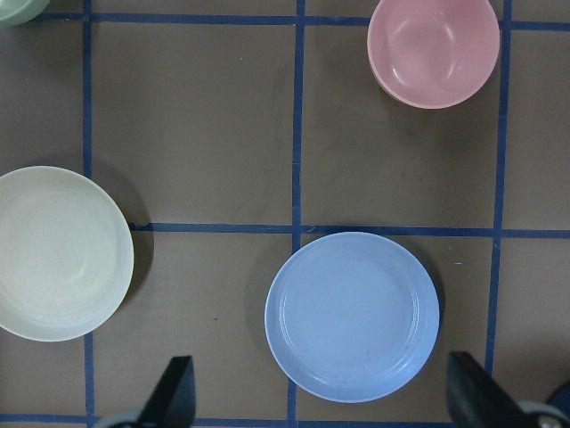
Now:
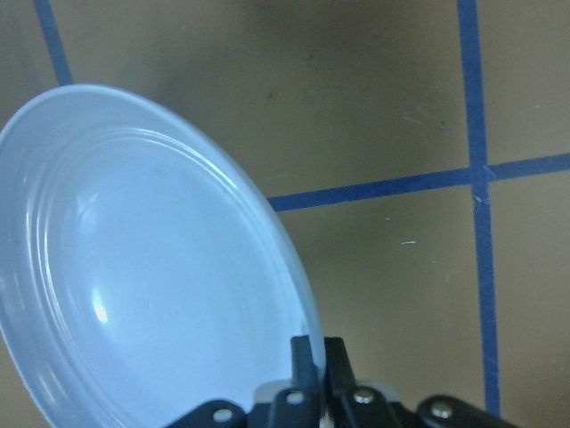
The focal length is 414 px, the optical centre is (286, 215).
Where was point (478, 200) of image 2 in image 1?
[495, 246]
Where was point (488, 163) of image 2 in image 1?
[502, 228]
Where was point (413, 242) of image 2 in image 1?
[460, 263]
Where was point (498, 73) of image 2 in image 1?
[511, 186]
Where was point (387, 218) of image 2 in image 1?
[449, 248]
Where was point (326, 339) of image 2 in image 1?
on the gripper
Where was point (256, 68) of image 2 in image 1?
[400, 160]
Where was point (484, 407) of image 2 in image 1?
[483, 366]
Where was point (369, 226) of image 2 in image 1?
[439, 250]
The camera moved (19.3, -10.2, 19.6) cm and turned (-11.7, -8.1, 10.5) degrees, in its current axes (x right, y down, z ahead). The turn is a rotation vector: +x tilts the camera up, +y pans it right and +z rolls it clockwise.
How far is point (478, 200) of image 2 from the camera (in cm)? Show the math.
Match in image 1: (495, 246)
Lens distortion: small
Corrected for the turn = (495, 246) rotated by (11.7, 8.1, -10.5) degrees = (573, 112)
Shift in x = 573 - 478 = 95 px
Pixels from centre = 573 - 286 = 287 px
Depth = (focal length · move right - pixels from centre · move ahead) / shift = (414 · 19.3 - 287 · 19.6) / 95 = (7990.2 - 5625.2) / 95 = 2365 / 95 = 24.9 cm
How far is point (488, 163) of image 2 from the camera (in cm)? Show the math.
Match in image 1: (502, 228)
Lens distortion: small
Corrected for the turn = (502, 228) rotated by (11.7, 8.1, -10.5) degrees = (580, 90)
Shift in x = 580 - 488 = 92 px
Pixels from centre = 580 - 286 = 294 px
Depth = (focal length · move right - pixels from centre · move ahead) / shift = (414 · 19.3 - 294 · 19.6) / 92 = (7990.2 - 5762.4) / 92 = 2227.8 / 92 = 24.2 cm
